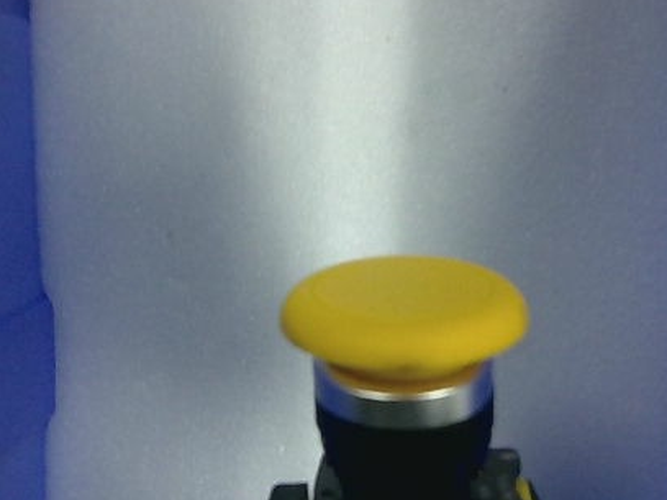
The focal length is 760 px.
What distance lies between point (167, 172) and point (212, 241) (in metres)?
0.02

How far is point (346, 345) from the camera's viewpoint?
0.403ft

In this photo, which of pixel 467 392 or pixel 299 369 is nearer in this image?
pixel 467 392

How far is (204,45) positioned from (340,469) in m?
0.12

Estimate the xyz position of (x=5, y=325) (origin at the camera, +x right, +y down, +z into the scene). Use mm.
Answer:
(-77, 18, 180)

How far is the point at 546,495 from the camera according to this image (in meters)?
0.21

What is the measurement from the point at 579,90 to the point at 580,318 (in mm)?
59

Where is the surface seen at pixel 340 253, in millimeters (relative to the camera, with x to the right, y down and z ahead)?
(2, 1, 201)

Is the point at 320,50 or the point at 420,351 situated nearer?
the point at 420,351

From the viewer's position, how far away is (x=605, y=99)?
0.19 meters

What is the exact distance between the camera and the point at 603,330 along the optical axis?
0.659 ft

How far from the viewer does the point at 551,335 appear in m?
0.20

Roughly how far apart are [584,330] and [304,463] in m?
0.08

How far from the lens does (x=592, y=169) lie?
7.69 inches

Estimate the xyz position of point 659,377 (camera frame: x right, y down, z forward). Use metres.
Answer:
(0.087, 0.034, 0.202)

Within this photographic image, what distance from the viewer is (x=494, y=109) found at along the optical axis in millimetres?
194

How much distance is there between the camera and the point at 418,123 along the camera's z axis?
0.20 meters

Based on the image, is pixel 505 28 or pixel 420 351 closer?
pixel 420 351

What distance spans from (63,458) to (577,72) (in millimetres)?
171

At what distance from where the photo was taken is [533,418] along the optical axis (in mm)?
205

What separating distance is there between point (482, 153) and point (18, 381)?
12.9cm
